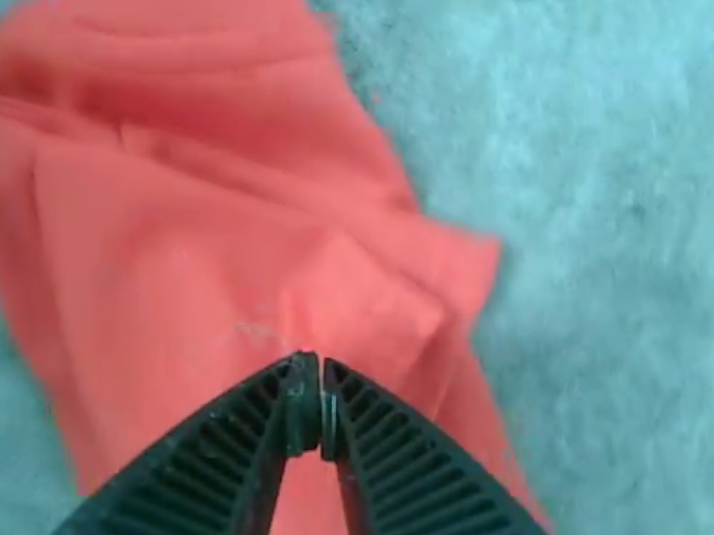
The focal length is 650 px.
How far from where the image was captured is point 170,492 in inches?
3.56

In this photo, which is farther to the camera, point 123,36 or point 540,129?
point 540,129

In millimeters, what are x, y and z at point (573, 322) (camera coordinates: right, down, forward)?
(64, 16, 191)

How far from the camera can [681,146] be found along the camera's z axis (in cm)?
18.6

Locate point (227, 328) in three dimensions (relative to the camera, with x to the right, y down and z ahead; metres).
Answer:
(-0.031, 0.015, 0.156)

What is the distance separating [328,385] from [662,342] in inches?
4.73

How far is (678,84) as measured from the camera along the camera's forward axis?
7.23 inches

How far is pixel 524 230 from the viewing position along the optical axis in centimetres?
18.5

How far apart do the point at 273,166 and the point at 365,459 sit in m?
0.08

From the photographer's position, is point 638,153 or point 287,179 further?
point 638,153

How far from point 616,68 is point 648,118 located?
17mm

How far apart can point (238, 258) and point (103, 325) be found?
35 millimetres

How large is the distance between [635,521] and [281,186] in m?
0.15

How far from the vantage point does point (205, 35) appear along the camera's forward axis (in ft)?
0.49

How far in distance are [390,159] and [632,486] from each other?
0.13 metres

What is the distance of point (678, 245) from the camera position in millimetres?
191

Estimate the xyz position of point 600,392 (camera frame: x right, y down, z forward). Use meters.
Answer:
(0.073, 0.038, 0.196)

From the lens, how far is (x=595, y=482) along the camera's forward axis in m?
0.20

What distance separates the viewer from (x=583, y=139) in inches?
7.19

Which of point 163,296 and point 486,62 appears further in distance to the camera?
point 486,62

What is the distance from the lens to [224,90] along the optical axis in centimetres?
15.1
